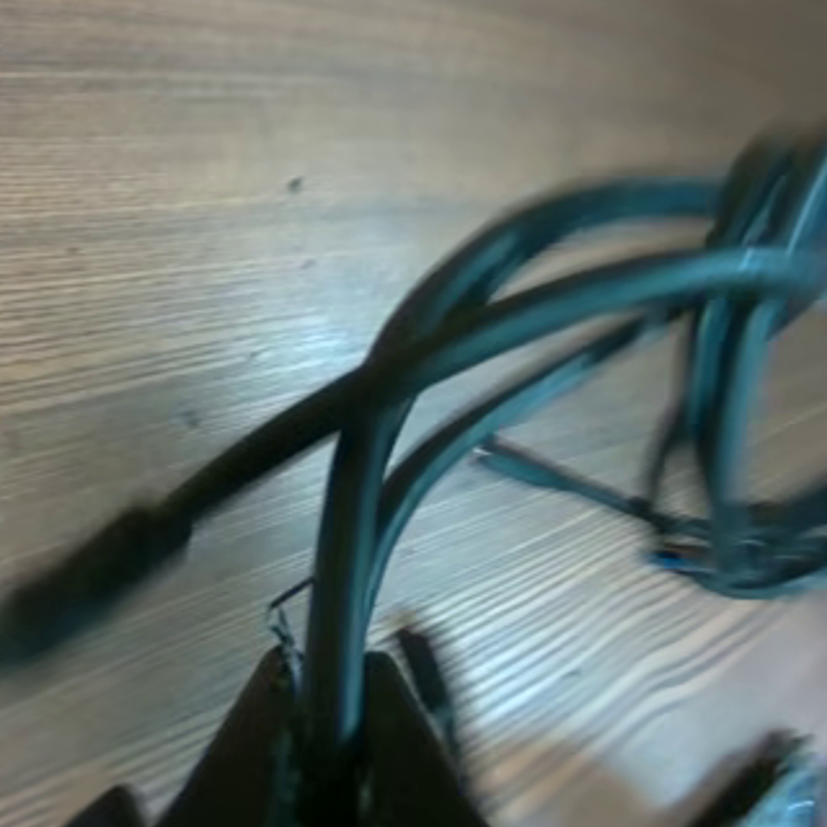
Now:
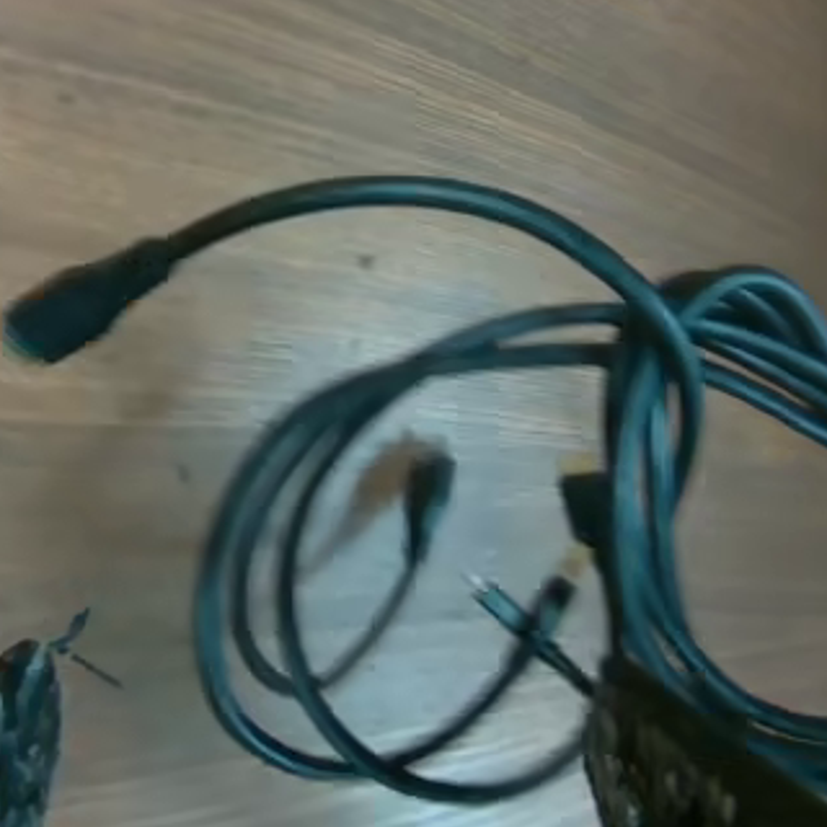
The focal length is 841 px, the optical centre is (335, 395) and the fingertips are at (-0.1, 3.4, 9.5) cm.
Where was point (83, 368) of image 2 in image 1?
[74, 347]
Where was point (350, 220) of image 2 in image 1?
[269, 152]
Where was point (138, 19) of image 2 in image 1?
[25, 12]
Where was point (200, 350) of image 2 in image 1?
[171, 304]
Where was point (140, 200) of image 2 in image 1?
[79, 181]
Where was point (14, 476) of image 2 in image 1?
[41, 461]
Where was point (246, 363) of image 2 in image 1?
[216, 305]
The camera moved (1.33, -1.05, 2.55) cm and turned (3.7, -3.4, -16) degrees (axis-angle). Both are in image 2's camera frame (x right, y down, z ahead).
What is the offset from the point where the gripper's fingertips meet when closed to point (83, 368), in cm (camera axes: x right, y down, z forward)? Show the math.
Match in image 1: (74, 347)
Lens distortion: small
Without the rotation = (74, 347) rotated by (-3.7, 3.4, 16) degrees = (143, 339)
Parallax in x = 143 - 83 = 60 px
Pixels from centre = 143 - 335 = -192 px
Depth = (focal length * move right - pixels from centre * move ahead) / parallax = (841 * 1.33 - (-192) * 2.55) / 60 = (1118.53 - (-489.6)) / 60 = 1608.13 / 60 = 26.8 cm
Right of the camera = (x - centre x) * depth / focal length = (83 - 335) * 26.8 / 841 = -8.0 cm
Down from the camera = (y - centre y) * depth / focal length = (368 - 395) * 26.8 / 841 = -0.9 cm
From the fingertips = (right, down, depth) - fingertips = (-8.0, -0.9, 26.8) - (-0.1, 3.4, 9.5) = (-7.9, -4.3, 17.3) cm
Is that point where the fingertips would close? no
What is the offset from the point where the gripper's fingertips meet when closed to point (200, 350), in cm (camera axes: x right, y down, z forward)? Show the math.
Match in image 1: (171, 304)
Lens distortion: small
Without the rotation = (171, 304) rotated by (-3.7, 3.4, 16) degrees = (246, 324)
Parallax in x = 246 - 200 = 46 px
Pixels from centre = 246 - 335 = -89 px
Depth = (focal length * move right - pixels from centre * move ahead) / parallax = (841 * 1.33 - (-89) * 2.55) / 46 = (1118.53 - (-226.95)) / 46 = 1345.48 / 46 = 29.2 cm
Right of the camera = (x - centre x) * depth / focal length = (200 - 335) * 29.2 / 841 = -4.7 cm
Down from the camera = (y - centre y) * depth / focal length = (350 - 395) * 29.2 / 841 = -1.6 cm
From the fingertips = (right, down, depth) - fingertips = (-4.7, -1.6, 29.2) - (-0.1, 3.4, 9.5) = (-4.6, -5.0, 19.7) cm
Is that point where the fingertips would close? no
